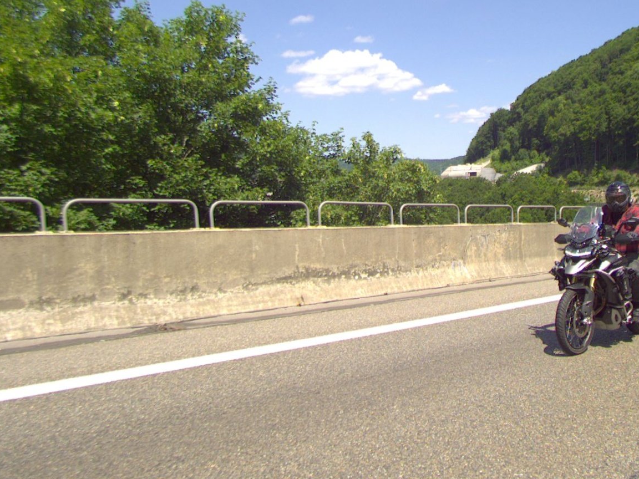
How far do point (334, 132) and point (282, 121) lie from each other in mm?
1763

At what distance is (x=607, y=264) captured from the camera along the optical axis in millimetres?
5484

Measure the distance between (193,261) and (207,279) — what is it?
31 cm

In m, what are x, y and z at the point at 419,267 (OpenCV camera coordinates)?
(1.91, 0.51, 10.31)

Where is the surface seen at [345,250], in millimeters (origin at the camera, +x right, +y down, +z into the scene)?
(460, 170, 9355)

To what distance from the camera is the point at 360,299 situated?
29.6 feet

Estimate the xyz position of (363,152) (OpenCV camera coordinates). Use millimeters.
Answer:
(1411, -2672, 17343)

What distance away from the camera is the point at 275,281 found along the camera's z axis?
859cm

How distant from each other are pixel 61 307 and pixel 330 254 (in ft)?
13.0

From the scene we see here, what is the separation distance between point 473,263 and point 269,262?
15.7 feet

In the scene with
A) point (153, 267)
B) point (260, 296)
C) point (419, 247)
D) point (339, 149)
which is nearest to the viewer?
point (153, 267)

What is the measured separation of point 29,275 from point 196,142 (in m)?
10.5

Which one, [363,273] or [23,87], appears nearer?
[363,273]

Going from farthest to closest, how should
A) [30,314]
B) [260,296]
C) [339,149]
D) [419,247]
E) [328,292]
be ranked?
1. [339,149]
2. [419,247]
3. [328,292]
4. [260,296]
5. [30,314]

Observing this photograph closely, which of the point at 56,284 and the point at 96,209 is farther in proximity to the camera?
the point at 96,209

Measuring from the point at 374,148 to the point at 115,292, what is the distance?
11.0 m

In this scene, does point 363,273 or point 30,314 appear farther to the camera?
point 363,273

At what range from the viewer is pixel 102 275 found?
726cm

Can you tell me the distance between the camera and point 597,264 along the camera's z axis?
574 cm

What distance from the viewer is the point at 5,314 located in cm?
665

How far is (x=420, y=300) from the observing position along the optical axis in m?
8.92

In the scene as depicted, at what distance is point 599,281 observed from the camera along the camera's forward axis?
558cm

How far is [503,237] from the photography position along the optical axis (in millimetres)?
11848
